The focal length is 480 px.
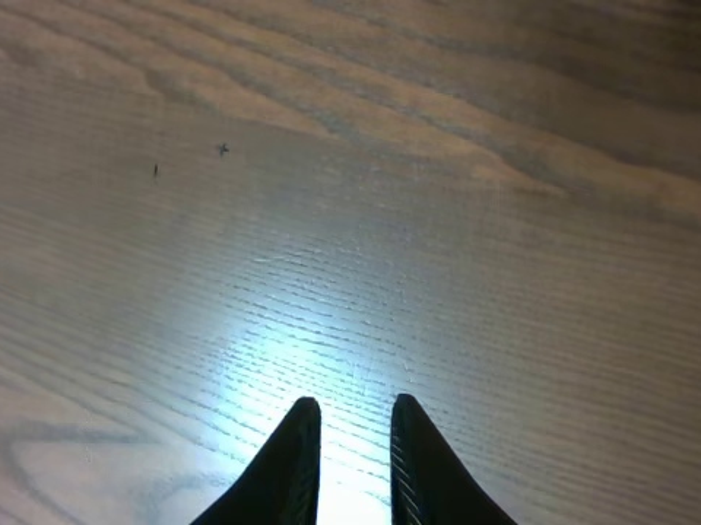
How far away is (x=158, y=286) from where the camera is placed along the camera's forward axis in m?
0.249

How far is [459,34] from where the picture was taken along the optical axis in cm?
20.8

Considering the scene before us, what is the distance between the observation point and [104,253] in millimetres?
252

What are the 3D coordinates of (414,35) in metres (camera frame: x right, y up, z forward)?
(0.029, 0.102, 0.211)

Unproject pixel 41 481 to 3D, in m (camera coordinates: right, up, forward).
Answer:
(-0.182, -0.130, 0.279)

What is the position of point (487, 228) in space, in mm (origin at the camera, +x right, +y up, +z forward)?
(63, 16, 216)

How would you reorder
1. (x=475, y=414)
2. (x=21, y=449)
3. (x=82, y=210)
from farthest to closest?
(x=21, y=449) → (x=82, y=210) → (x=475, y=414)

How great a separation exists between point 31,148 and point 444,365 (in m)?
0.243

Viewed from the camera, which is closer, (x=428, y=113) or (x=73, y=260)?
(x=428, y=113)

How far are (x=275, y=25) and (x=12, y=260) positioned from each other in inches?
7.58

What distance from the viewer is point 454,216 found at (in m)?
0.218

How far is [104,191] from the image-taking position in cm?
24.7

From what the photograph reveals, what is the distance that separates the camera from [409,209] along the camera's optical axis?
0.726ft

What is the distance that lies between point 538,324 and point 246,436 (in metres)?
0.159

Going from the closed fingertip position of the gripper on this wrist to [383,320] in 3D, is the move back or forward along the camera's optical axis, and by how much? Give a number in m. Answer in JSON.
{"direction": "forward", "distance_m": 0.135}

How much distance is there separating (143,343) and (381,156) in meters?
0.160

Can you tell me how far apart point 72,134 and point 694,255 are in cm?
30.4

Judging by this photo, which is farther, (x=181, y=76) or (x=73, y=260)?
(x=73, y=260)

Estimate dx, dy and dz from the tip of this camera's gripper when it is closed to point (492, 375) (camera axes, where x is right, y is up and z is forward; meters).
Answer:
(0.067, -0.019, 0.130)

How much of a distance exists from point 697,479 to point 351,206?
0.666ft

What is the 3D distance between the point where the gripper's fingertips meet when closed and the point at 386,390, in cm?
14.4

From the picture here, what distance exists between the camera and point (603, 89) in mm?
201

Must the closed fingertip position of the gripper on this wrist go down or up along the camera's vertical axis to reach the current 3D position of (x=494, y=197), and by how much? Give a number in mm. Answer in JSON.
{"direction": "up", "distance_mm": 64}

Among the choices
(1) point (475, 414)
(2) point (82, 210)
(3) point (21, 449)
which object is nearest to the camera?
(1) point (475, 414)

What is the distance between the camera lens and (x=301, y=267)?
23.4cm

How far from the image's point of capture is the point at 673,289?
0.206 metres

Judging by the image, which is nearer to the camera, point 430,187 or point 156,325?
point 430,187
